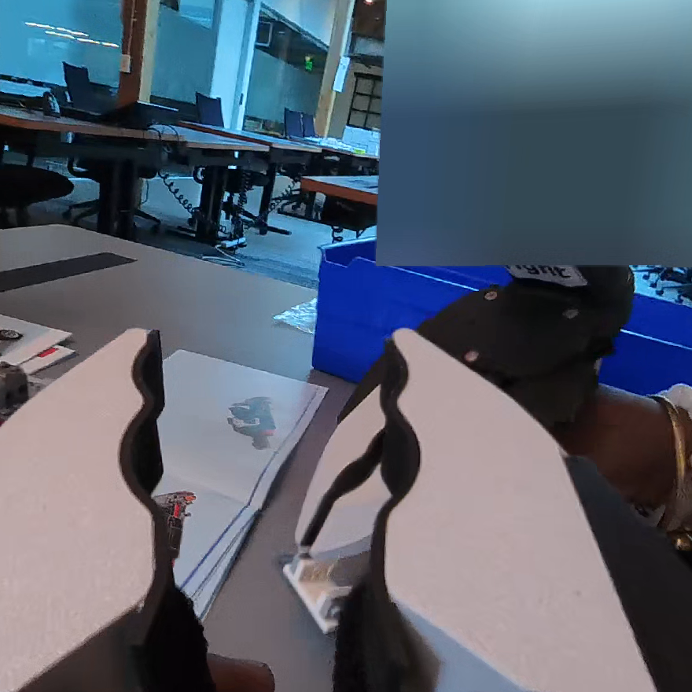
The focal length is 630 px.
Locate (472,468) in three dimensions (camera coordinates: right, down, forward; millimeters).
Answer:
(17, 18, 91)

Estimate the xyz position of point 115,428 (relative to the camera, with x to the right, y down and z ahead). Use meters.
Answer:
(-0.036, 0.013, 0.093)

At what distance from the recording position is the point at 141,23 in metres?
4.374

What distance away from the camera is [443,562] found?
0.076 meters

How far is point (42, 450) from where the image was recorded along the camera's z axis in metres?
0.087

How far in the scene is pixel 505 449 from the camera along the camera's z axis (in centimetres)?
9.5

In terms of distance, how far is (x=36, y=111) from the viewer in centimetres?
257.1

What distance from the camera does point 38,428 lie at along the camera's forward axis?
0.299ft

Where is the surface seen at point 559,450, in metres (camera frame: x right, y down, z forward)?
(0.031, 0.016, 0.097)

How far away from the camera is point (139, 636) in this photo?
0.212ft

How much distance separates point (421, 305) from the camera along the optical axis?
0.476 meters

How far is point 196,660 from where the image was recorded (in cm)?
19.7
